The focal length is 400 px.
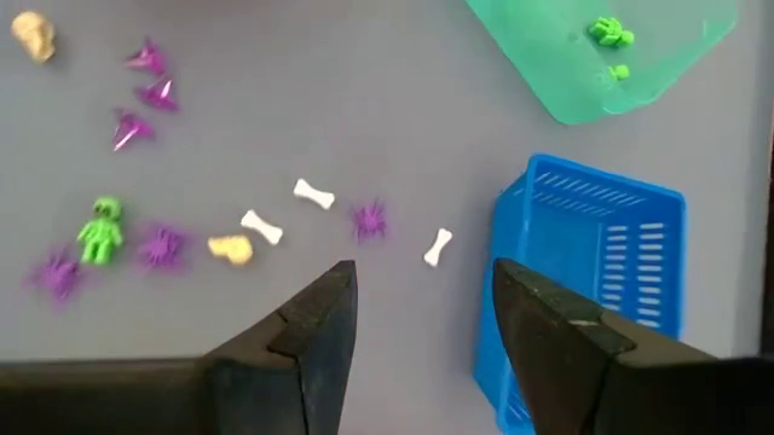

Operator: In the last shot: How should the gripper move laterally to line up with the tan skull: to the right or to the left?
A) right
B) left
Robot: B
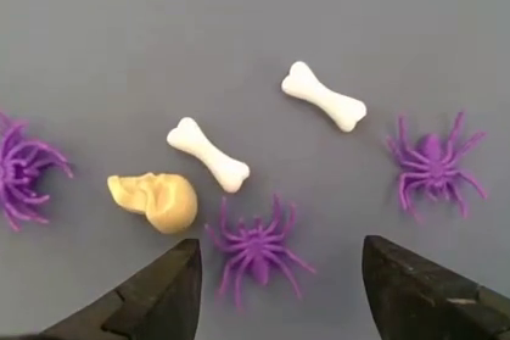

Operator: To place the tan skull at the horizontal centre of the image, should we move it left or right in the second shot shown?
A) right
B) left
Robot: A
